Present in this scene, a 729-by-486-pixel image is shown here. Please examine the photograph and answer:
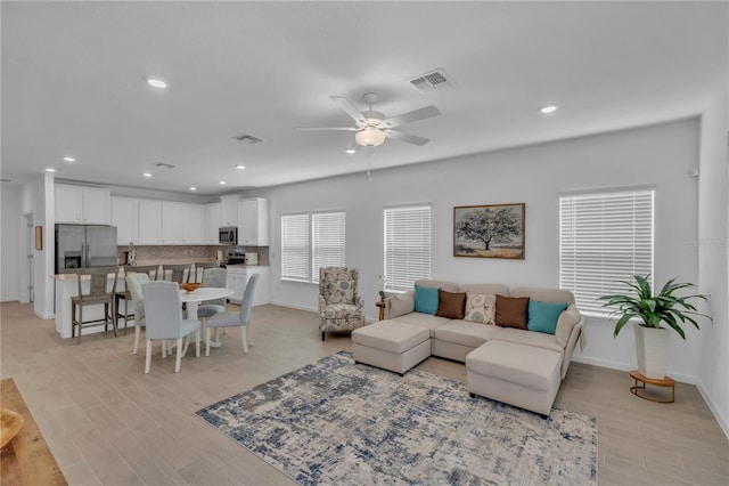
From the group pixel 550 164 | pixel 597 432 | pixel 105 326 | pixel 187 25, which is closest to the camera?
pixel 187 25

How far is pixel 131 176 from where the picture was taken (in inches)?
250

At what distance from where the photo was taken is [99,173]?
611 centimetres

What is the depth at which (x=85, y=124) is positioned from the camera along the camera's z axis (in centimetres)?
358

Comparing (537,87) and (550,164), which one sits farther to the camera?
(550,164)

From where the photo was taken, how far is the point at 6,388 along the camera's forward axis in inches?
54.9

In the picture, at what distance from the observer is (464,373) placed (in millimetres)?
3869

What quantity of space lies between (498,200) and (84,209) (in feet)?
25.9

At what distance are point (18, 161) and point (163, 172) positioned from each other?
1912mm

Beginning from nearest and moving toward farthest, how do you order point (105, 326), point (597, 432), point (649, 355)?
point (597, 432) → point (649, 355) → point (105, 326)

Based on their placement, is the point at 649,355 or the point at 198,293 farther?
the point at 198,293

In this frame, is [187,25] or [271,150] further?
[271,150]

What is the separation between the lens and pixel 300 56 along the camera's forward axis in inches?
89.9

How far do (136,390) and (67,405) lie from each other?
0.53 m

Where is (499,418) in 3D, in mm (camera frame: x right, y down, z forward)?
(1185, 1535, 2906)

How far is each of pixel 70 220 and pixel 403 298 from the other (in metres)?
6.72

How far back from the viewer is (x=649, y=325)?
3273mm

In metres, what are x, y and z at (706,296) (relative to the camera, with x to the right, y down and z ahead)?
(3.35, 0.52, 3.24)

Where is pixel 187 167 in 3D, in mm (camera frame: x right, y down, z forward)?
(-3011, -1287, 5625)

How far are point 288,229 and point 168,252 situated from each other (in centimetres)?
359

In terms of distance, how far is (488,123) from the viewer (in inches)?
143

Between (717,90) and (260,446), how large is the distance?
4.77 meters

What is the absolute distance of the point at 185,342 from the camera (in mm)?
4758
